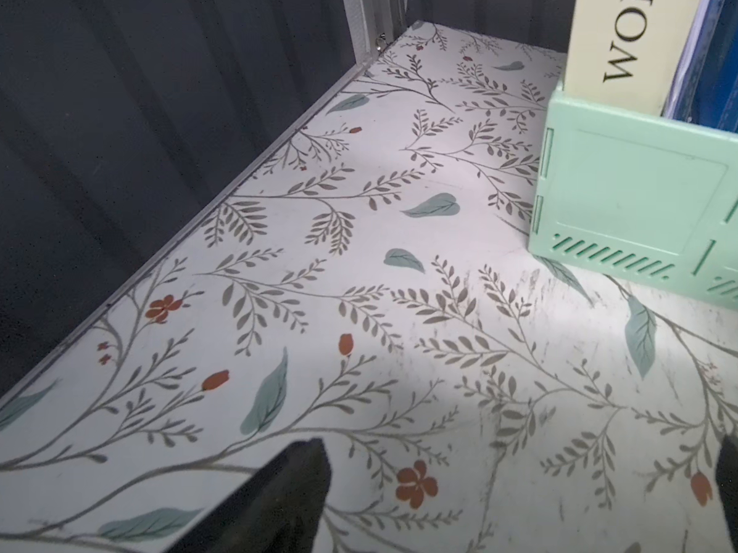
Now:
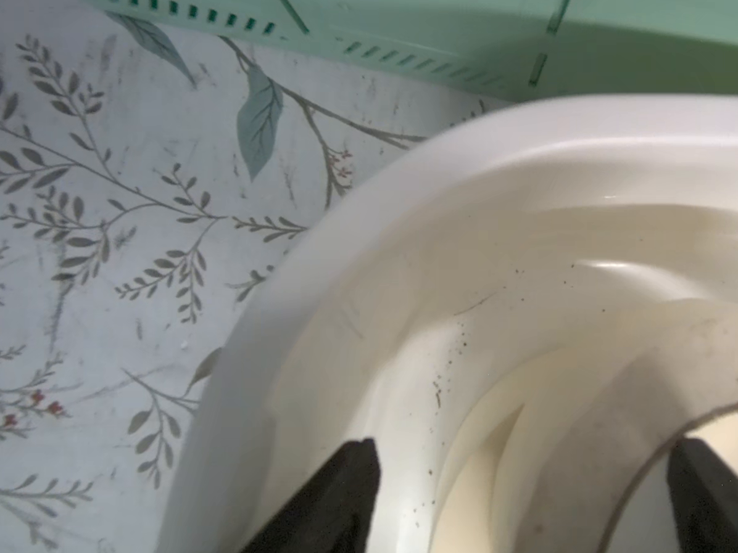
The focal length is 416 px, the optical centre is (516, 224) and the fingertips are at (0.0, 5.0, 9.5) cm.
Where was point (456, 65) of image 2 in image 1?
out of view
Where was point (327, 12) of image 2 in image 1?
[735, 256]
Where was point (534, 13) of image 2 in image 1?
out of view
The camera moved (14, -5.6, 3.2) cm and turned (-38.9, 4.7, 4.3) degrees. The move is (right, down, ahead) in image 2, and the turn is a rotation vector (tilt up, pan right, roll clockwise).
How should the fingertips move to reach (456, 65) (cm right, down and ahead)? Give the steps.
Same point in image 1: out of view, so can't triangulate
Depth ≈ 14.8 cm
Right of the camera ≈ -2.1 cm
Down from the camera ≈ -5.3 cm
From the fingertips = (right, down, depth) - fingertips = (-2.1, -5.3, 14.8) - (0.0, 5.0, 9.5) = (-2.1, -10.3, 5.3) cm
Is that point where the fingertips would close? no
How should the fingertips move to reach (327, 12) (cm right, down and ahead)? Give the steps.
Same point in image 1: (735, 256)
Lens distortion: small
Corrected for the turn = (735, 256) rotated by (38.9, -4.7, -4.3) degrees = (725, -77)
Parallax in x = 725 - 327 = 398 px
Pixels from centre = 725 - 516 = 209 px
Depth = (focal length × move right - pixels from centre × move ahead) / parallax = (416 × 14 - 209 × 3.2) / 398 = (5824 - 668.8) / 398 = 5155.2 / 398 = 13.0 cm
Right of the camera ≈ -5.9 cm
Down from the camera ≈ -6.2 cm
From the fingertips = (right, down, depth) - fingertips = (-5.9, -6.2, 13.0) - (0.0, 5.0, 9.5) = (-5.9, -11.2, 3.5) cm
Is that point where the fingertips would close? no
